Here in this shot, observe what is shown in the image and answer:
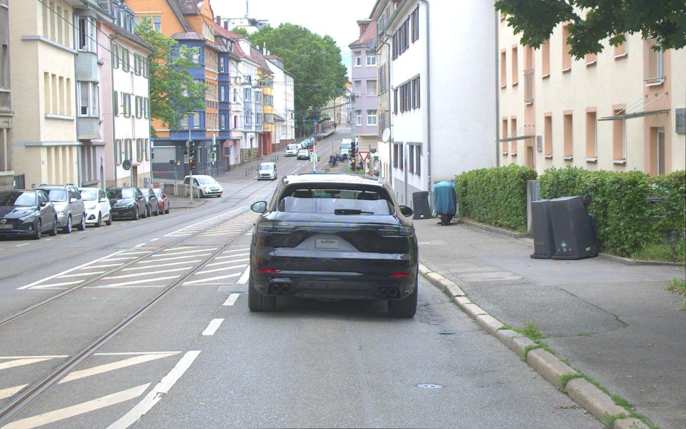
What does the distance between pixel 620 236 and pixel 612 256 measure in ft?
1.15

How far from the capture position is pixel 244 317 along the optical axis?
13.8 metres

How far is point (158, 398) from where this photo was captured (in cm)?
861

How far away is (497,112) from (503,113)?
24cm

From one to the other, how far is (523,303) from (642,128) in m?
15.6

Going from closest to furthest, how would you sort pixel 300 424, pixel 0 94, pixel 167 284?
1. pixel 300 424
2. pixel 167 284
3. pixel 0 94

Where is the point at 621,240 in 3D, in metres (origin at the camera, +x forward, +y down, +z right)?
(19.79, 0.48, 4.54)

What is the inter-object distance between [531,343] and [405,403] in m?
2.70

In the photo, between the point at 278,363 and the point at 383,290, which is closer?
the point at 278,363

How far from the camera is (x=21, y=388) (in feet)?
30.3

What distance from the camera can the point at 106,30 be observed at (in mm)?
64474

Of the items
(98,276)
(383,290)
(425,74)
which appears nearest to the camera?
(383,290)

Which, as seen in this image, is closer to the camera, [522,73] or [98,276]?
[98,276]

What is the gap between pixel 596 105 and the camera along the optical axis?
33.7m

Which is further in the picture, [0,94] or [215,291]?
[0,94]

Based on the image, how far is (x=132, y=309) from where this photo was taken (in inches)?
579

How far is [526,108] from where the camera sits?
45.2 m

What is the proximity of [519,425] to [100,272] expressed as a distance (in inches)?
546

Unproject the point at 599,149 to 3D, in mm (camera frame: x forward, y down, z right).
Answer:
(33547, -1648, 7092)

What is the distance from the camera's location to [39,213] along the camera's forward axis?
3530cm

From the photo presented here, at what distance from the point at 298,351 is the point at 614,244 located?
432 inches

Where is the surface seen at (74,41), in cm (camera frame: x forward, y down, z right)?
(5824, -796, -1264)

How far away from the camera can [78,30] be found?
6026 cm
